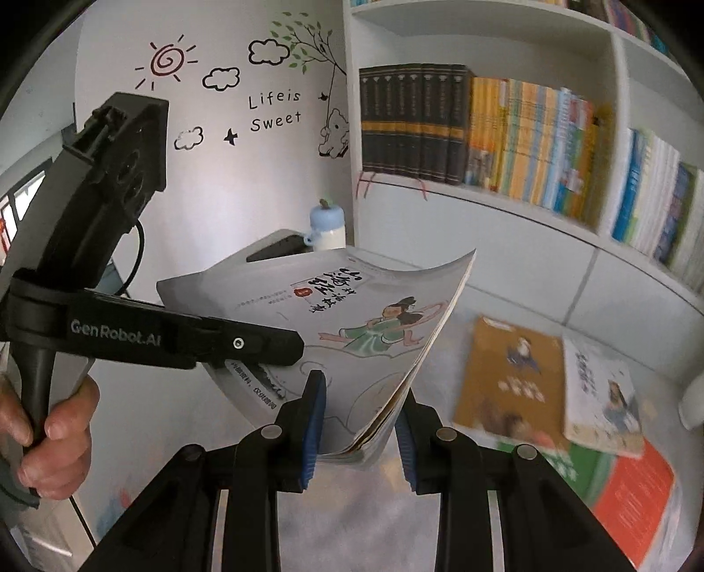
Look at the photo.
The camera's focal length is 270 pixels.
(1) Is the spot at (210,132) farther from the camera than the spot at (506,177)? Return a boolean.
Solution: true
(2) Please determine whether the spot at (533,231) is closer to the camera than the spot at (151,430). Return a boolean.
Solution: false
(3) Distance from camera: which is greater, the spot at (490,431) or the spot at (209,391)?
Solution: the spot at (209,391)
(4) From this vantage point, how far off is the spot at (226,197), in cm?
Solution: 131.5 centimetres
(5) What is the Euclidean distance between the spot at (490,431) and the spot at (209,391), in cm?
Solution: 35.6 centimetres
